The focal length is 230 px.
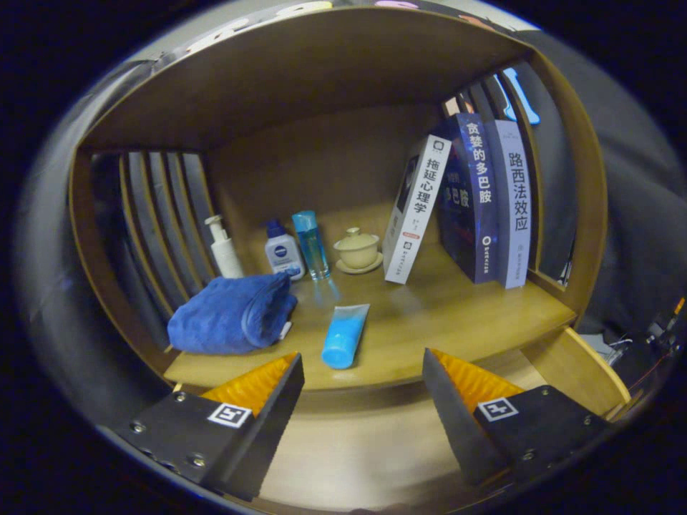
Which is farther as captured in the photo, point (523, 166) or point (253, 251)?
point (253, 251)

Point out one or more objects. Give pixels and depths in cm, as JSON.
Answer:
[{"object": "light-blue plastic tube", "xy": [343, 335], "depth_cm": 21.3}, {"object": "wooden desk", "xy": [444, 315], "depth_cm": 24.9}]

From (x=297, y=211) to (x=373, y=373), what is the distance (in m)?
0.384

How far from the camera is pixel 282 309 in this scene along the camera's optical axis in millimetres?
302

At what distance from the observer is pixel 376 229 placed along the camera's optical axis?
19.01 inches

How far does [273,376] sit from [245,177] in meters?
0.465

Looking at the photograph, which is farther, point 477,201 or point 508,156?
point 477,201

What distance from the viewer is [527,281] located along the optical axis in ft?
0.835

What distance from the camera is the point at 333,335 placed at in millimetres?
214

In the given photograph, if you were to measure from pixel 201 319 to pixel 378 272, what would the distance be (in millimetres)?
292

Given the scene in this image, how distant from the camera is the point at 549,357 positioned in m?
0.185

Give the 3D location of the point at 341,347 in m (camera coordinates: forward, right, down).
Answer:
(0.194, -0.003, 0.092)

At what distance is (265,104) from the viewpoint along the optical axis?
0.284 meters

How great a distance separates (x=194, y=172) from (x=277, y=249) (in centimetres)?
27.2

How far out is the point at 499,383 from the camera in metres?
0.077

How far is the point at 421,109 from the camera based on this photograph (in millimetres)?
385

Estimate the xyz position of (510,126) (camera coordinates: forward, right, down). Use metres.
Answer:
(0.177, 0.188, -0.181)

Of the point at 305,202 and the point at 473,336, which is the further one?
the point at 305,202
